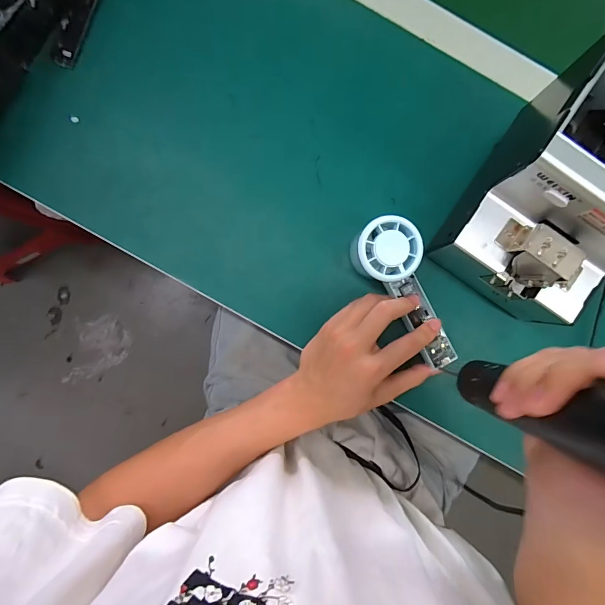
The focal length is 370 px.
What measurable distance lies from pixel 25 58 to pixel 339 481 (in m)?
0.51

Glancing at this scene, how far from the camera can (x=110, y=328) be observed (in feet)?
3.54

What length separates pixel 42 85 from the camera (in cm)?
38.1

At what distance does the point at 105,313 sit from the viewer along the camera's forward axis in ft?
3.51

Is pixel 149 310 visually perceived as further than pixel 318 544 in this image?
Yes

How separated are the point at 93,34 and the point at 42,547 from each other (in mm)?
455

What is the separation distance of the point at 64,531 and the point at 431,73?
20.45 inches

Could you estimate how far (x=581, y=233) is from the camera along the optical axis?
0.970 feet

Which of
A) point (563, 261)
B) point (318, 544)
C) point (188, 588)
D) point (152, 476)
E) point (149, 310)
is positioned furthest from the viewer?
point (149, 310)

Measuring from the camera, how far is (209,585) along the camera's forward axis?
21.1 cm

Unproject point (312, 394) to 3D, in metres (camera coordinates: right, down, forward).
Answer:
(0.010, 0.085, 0.343)

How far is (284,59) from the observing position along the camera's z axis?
0.37 metres

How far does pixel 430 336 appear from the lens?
335mm

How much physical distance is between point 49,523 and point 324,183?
0.36 m

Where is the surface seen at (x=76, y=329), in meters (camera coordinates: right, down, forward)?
(-0.661, 0.078, 1.124)

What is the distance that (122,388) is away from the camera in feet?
3.72

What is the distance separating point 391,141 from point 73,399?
1.14 meters

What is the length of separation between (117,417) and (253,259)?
0.99 m

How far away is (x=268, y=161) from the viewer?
0.38 metres

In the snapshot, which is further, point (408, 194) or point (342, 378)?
point (408, 194)

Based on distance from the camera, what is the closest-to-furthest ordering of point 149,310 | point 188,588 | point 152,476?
point 188,588
point 152,476
point 149,310

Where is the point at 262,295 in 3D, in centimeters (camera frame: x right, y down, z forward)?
(-4.1, -0.7, 38.7)
